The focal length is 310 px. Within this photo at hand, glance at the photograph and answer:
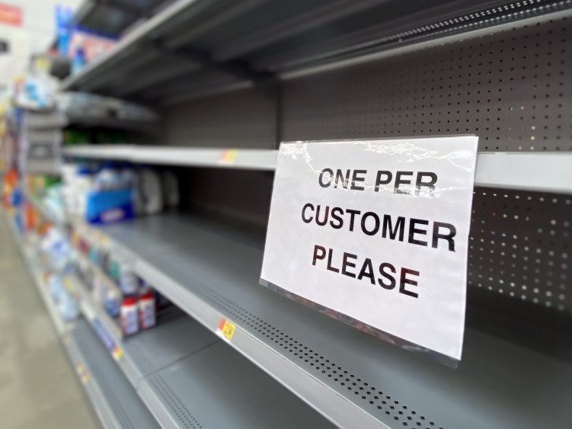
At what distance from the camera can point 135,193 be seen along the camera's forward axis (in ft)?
5.89

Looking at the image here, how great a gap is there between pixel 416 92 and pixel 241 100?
35.7 inches

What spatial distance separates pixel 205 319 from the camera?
0.80 meters

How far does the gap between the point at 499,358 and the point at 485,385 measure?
3.7 inches

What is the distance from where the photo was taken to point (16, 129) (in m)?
3.13

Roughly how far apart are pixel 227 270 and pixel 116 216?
3.20 feet

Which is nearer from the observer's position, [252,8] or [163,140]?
[252,8]

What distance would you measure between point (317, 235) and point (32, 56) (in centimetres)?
452

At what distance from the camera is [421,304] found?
16.7 inches

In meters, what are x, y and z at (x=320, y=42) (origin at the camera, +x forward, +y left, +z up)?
(1.02, -0.12, 0.56)

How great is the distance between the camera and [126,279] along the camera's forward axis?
1344 millimetres

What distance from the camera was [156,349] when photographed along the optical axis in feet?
4.05

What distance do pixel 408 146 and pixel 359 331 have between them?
1.55 ft

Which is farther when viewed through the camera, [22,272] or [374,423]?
[22,272]

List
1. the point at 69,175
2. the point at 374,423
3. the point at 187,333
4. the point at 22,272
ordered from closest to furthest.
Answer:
the point at 374,423
the point at 187,333
the point at 69,175
the point at 22,272

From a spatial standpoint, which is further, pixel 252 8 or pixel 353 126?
pixel 353 126

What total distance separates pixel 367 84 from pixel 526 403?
0.89m

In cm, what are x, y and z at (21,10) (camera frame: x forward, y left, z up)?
(681, 527, 411)

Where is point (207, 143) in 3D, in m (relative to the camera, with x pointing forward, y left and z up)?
(1.81, 0.43, 0.40)

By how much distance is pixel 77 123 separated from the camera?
217 cm

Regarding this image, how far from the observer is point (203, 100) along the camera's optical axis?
182 centimetres

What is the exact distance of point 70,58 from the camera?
2.47 meters

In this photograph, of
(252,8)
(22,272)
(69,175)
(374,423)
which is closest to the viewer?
(374,423)
